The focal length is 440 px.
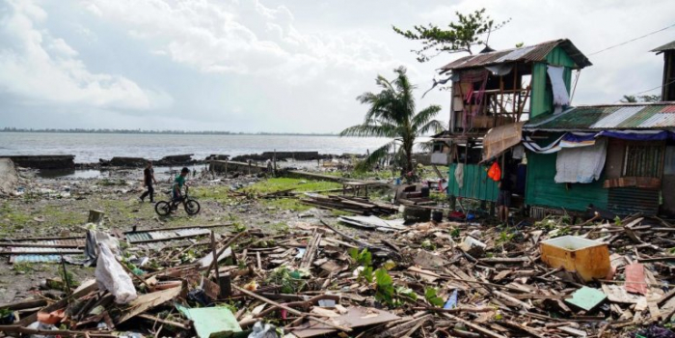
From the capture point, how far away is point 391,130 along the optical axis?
23.3m

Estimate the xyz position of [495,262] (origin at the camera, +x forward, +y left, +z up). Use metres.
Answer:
(9.42, -3.37, -1.99)

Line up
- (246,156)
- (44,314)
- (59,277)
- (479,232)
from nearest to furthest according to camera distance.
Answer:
(44,314) < (59,277) < (479,232) < (246,156)

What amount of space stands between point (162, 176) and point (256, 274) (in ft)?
107

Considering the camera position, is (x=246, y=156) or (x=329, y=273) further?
(x=246, y=156)

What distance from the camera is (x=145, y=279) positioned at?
25.2ft

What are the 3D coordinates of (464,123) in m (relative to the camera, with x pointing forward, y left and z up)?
(17.23, -4.96, 1.79)

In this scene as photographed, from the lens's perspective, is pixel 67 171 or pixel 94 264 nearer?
pixel 94 264

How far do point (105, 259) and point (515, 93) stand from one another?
1416 centimetres

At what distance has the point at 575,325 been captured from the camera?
257 inches

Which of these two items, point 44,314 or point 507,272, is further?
point 507,272

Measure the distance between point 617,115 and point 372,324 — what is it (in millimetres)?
12107

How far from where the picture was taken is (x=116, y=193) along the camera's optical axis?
75.1ft

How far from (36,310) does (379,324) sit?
5.01m

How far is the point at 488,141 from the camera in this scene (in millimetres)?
15469

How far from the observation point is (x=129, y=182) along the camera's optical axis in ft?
97.7

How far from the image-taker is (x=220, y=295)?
23.2 feet

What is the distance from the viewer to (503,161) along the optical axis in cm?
1537

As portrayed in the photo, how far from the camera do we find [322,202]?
1900 centimetres

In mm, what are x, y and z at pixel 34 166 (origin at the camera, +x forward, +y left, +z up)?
(44125, 30365, 241)

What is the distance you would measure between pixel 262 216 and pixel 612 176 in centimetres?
1162

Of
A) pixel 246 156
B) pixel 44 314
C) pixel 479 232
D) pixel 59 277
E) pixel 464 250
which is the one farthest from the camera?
pixel 246 156

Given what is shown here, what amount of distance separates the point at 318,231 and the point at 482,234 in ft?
15.0
